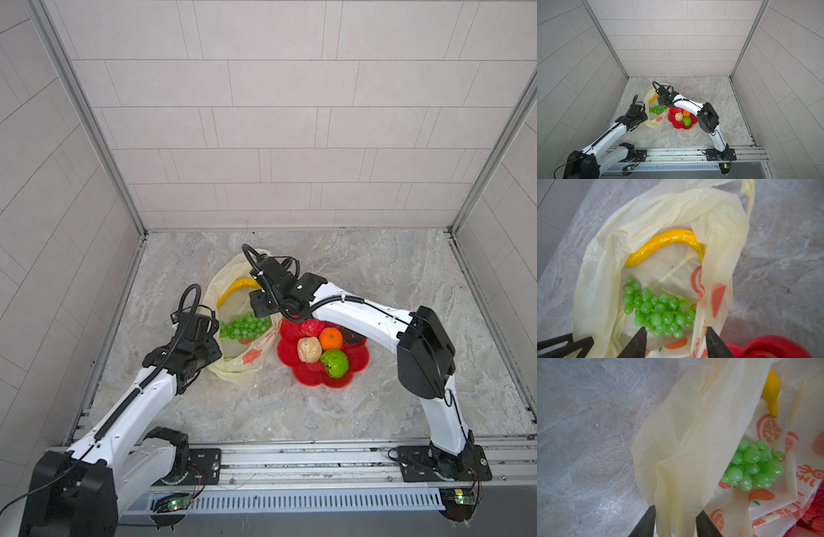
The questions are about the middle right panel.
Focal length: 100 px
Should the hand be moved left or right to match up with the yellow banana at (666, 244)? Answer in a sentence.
To grasp the yellow banana at (666, 244), the jaws have to slide left.
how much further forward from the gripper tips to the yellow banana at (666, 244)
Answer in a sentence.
Along the gripper's pointing direction, the yellow banana at (666, 244) lies ahead of the fingertips by 0.176 m.
